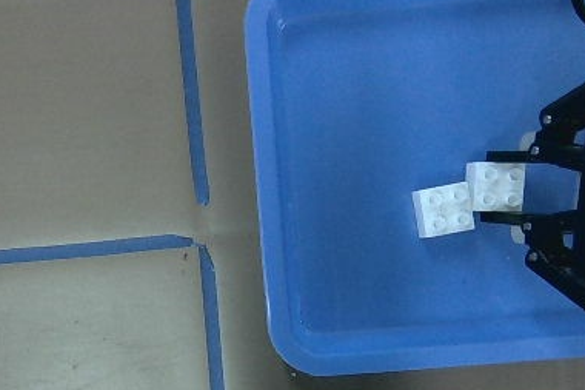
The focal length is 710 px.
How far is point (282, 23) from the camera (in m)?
0.483
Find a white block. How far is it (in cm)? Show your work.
Pixel: (444, 211)
Opposite edges: (416, 214), (469, 205)
Apparent span = sqrt((469 - 416)^2 + (214 - 205)^2) = 54 px
Physical span: about 3.5 cm
Distance from the camera = focal length * physical span / apparent span = 710 * 3.5 / 54 = 46.0 cm
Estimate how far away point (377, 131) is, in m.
0.488
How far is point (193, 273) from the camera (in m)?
0.505
